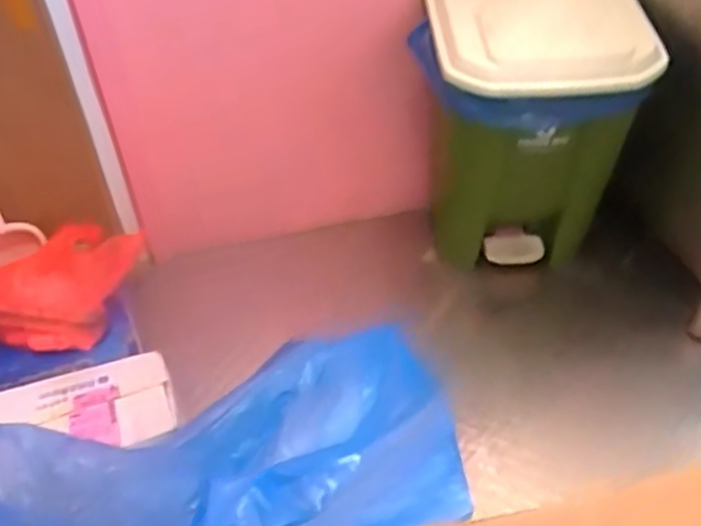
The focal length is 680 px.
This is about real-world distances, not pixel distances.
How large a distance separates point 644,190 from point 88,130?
1.333 metres

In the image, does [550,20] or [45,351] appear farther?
[550,20]

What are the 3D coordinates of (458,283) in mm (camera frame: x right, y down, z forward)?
(242, 47, 1538)

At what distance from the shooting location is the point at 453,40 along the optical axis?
1.236 metres

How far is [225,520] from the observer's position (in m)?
0.516

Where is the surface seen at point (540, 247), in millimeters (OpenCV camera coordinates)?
(424, -32, 1537)

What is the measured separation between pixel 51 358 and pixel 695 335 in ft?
4.022

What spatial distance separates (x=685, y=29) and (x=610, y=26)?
8.83 inches

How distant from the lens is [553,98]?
1173 millimetres

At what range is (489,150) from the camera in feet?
4.281

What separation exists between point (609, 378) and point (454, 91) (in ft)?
2.119

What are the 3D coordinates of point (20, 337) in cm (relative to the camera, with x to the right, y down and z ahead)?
(-53.7, 12.2, 108.8)

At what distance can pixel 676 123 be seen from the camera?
145.6cm

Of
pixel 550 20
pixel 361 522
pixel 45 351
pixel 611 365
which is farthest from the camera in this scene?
pixel 611 365

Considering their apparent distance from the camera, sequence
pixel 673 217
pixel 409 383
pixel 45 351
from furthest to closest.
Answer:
pixel 673 217, pixel 45 351, pixel 409 383

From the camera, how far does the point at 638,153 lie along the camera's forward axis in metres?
1.530

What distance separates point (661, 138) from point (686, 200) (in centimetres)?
14.9

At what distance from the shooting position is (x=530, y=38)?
3.930ft

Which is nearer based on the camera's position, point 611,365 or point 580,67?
point 580,67

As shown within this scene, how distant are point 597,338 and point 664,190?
0.386m

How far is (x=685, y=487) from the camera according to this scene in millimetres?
450

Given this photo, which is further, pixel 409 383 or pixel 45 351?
pixel 45 351

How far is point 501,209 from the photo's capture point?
1.462 meters
